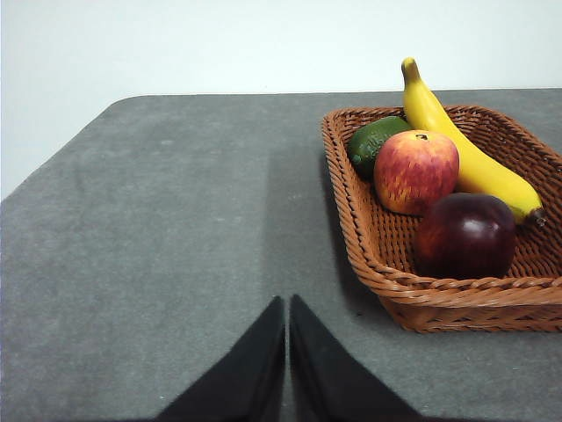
Could you tell me how far apart the brown wicker basket at (386,273) and the yellow banana at (465,154) really are? Round it. 0.20 meters
Report the depth value at the green fruit at (373,142). Round it. 0.38 meters
Is the spot at pixel (94,186) located more distant from the camera compared to the brown wicker basket at (386,273)? yep
